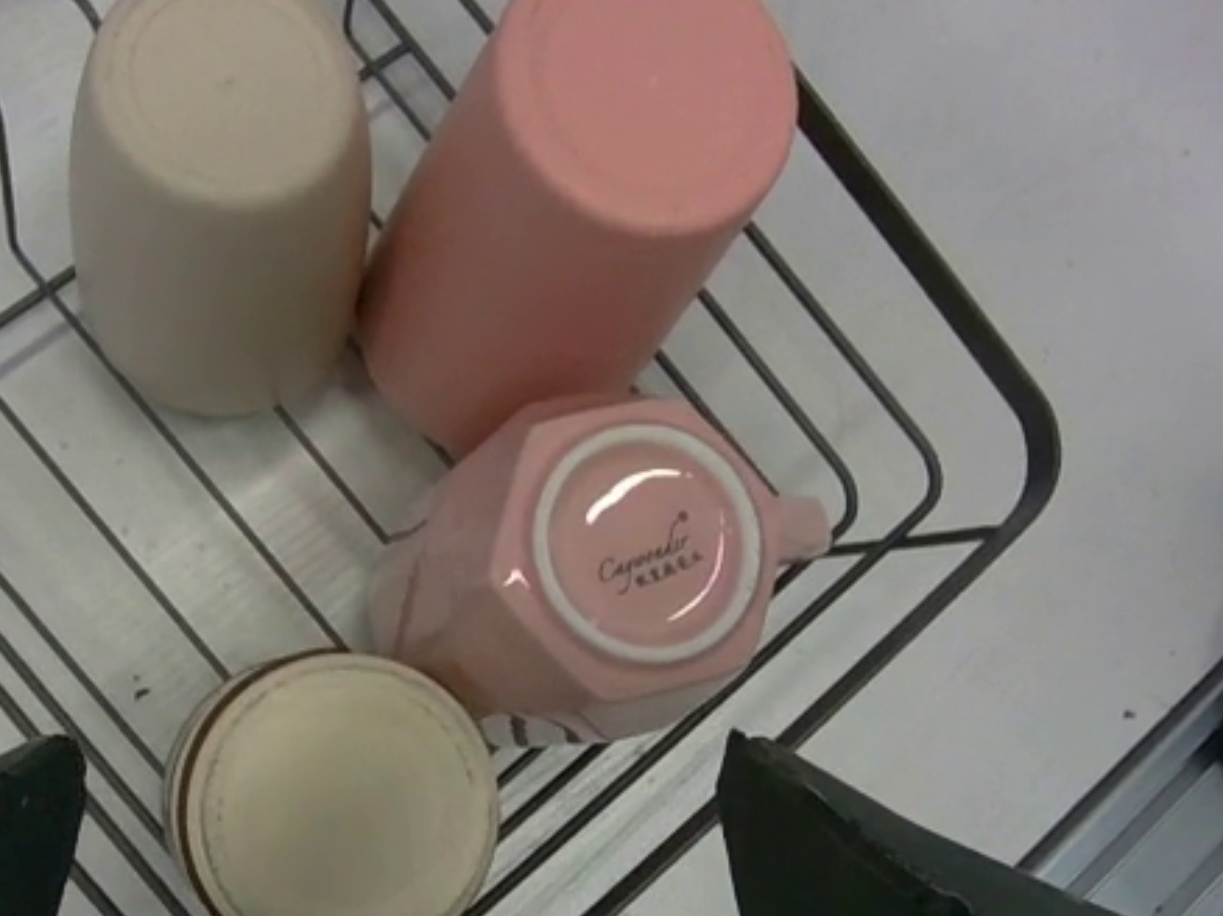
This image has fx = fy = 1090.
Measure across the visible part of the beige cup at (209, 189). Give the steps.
True size ≈ 6.3 cm
Endpoints: (71, 189), (367, 189)
Apparent size = 367 - 71 = 296 px
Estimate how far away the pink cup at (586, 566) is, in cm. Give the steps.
True size ≈ 7.2 cm
Endpoints: (458, 465), (727, 678)
Apparent size = √((727 - 458)² + (678 - 465)²) = 343 px
Depth = focal length × true size / apparent size = 1090 × 7.2 / 343 = 22.9 cm
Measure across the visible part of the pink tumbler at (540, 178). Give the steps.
True size ≈ 6.1 cm
Endpoints: (447, 116), (698, 284)
Apparent size = √((698 - 447)² + (284 - 116)²) = 302 px
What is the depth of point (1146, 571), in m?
0.395
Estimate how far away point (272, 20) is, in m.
0.214
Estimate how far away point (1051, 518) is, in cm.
38.9
